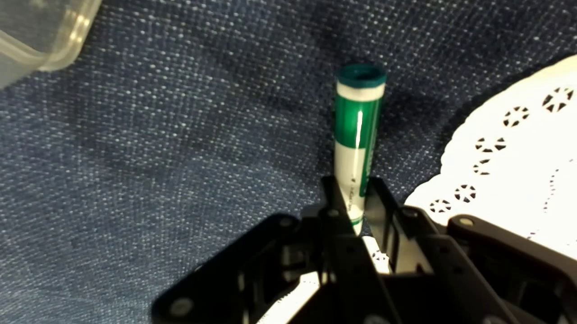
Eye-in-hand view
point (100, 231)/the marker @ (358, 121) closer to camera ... the marker @ (358, 121)
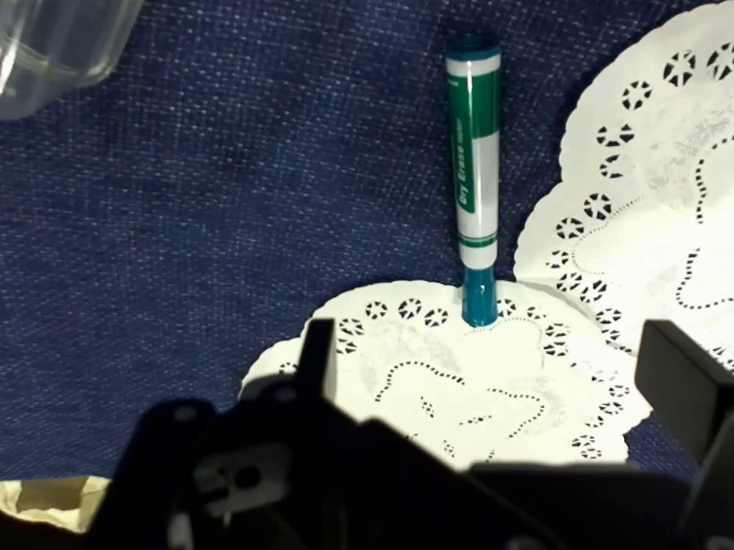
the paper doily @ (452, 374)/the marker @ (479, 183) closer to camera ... the marker
